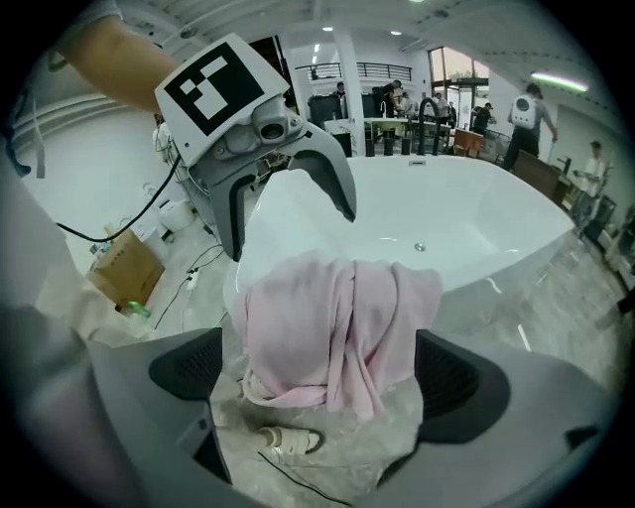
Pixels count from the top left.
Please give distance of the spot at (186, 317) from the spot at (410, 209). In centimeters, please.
161.9 centimeters
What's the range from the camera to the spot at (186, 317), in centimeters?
81.0 centimeters
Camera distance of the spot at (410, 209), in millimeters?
771 millimeters
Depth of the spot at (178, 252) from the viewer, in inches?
55.6 inches
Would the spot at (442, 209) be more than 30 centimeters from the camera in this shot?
yes
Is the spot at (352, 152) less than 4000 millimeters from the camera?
yes
